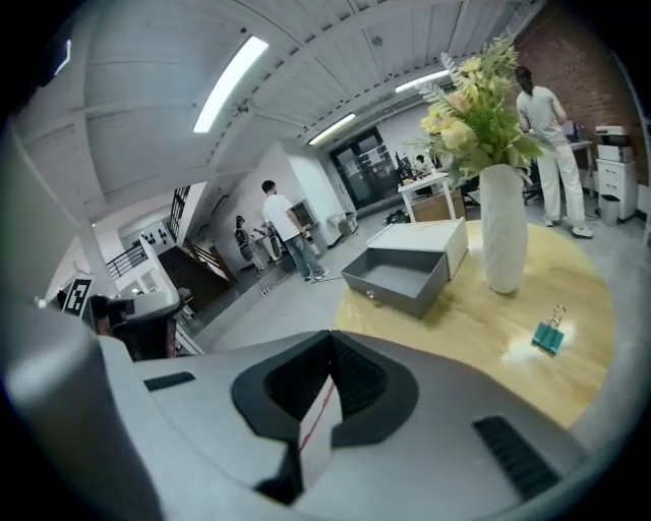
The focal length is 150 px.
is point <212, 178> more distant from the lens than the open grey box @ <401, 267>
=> Yes
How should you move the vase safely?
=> Grip gently, keep it upright, move slowly.
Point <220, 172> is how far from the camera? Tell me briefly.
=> Approximately 2.64 m.
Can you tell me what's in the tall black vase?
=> The tall vase is actually white, and it holds flowers with green leaves.
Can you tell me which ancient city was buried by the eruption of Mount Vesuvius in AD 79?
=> Pompeii was buried by the eruption of Mount Vesuvius in AD 79.
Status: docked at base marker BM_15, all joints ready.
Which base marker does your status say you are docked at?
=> I am docked at base marker BM_15.
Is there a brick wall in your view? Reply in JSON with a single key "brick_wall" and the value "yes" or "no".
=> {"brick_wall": "yes"}
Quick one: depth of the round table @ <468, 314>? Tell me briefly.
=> Roughly 0.18 m.
